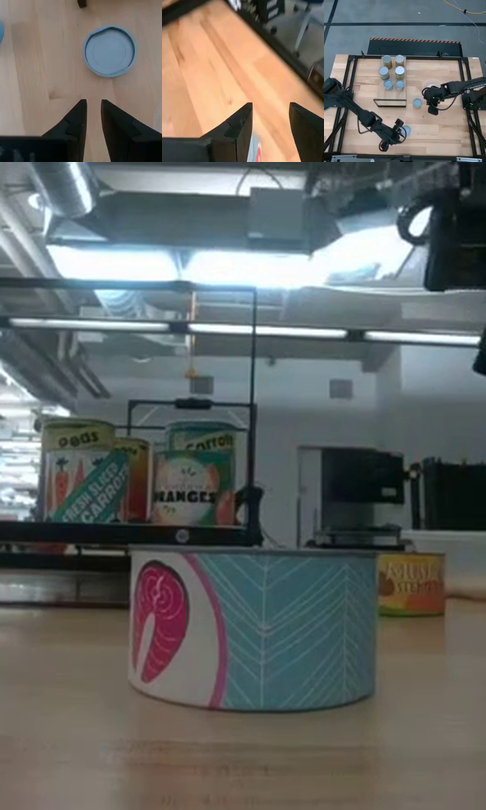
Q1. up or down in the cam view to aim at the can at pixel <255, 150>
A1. Down.

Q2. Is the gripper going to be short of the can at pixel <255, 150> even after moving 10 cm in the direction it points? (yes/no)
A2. No.

